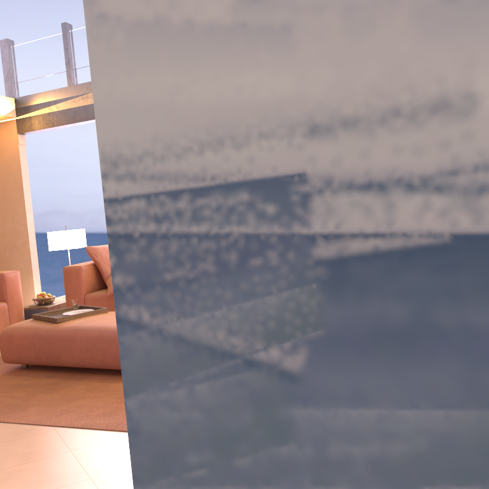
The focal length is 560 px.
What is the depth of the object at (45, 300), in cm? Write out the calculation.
Edge pixels: (32, 301), (55, 299)
True span ≈ 23.6 cm
Span in pixels = √((55 − 32)² + (301 − 299)²) = 23 px
Distance = focal length × true span ÷ span in pixels = 560 × 23.6 ÷ 23 = 574.6 cm
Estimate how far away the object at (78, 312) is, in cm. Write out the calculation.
Edge pixels: (62, 314), (92, 309)
True span ≈ 23.2 cm
Span in pixels = √((92 − 62)² + (314 − 309)²) = 30 px
Distance = focal length × true span ÷ span in pixels = 560 × 23.2 ÷ 30 = 433.1 cm
